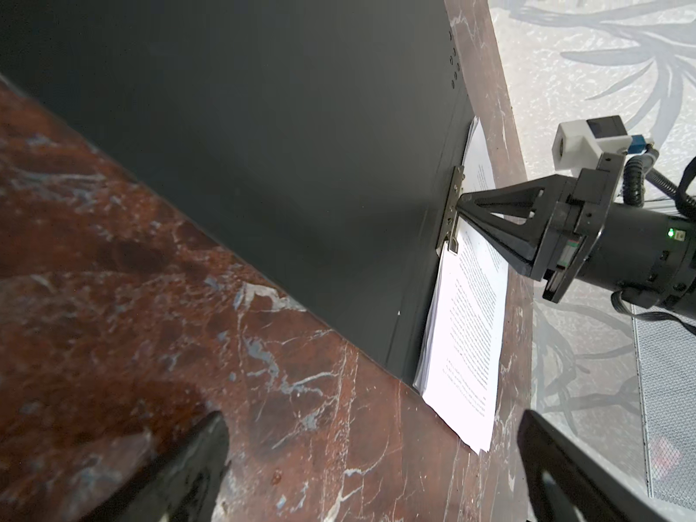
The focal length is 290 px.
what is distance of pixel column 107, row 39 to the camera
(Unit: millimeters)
Maybe 83 millimeters.
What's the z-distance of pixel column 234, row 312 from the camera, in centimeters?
It's about 11 centimeters away.
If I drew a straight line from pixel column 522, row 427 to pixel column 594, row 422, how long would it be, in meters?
Close to 0.79 meters.
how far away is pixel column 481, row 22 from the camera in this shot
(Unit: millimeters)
Depth: 386 millimeters.
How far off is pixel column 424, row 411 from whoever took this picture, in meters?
The camera is 0.22 meters from pixel column 424, row 411.
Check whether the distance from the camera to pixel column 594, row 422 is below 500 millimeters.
No
